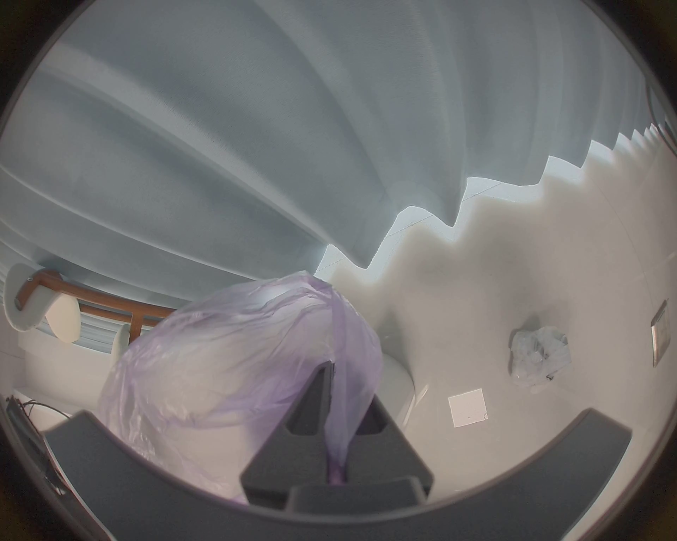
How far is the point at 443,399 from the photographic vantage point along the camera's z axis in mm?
276

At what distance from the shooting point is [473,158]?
273 mm

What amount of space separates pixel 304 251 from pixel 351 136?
28.0 cm

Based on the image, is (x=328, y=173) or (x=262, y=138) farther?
(x=328, y=173)

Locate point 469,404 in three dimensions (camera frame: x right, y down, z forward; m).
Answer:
(0.247, 0.247, 0.246)

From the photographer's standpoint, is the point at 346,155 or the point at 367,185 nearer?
the point at 346,155

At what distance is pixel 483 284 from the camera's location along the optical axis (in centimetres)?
30.1

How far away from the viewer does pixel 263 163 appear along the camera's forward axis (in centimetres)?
16.8

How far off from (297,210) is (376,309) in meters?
0.290

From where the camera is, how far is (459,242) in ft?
1.152

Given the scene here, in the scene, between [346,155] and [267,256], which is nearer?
[346,155]

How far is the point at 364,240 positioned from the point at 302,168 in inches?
7.79

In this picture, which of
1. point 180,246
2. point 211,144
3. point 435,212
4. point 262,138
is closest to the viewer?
point 211,144

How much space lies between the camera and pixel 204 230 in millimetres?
266

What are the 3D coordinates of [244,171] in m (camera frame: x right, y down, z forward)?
(-0.095, -0.102, 0.161)

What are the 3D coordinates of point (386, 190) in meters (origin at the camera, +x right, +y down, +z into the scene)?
(0.098, -0.161, 0.338)

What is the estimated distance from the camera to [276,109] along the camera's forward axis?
15.4cm

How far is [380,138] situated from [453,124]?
0.109m

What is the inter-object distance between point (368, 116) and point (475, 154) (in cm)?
23.2

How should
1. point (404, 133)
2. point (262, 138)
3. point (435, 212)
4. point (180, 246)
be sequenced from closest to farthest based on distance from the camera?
point (262, 138)
point (404, 133)
point (180, 246)
point (435, 212)

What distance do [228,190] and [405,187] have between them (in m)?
0.326

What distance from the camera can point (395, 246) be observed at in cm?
43.8

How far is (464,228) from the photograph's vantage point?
352 millimetres
